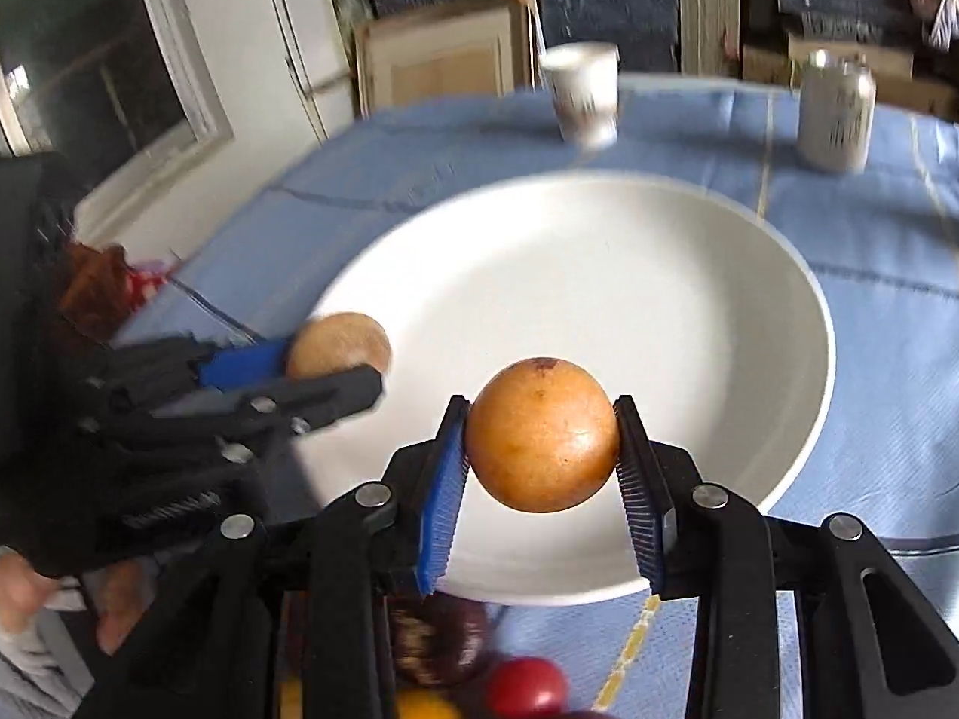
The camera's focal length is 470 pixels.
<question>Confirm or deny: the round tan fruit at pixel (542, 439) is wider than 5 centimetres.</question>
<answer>No</answer>
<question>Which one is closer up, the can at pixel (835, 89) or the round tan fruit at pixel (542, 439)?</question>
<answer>round tan fruit</answer>
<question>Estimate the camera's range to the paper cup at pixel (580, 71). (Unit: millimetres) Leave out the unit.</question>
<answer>365</answer>
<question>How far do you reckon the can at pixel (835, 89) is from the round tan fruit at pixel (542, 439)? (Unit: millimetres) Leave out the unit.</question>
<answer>338</answer>
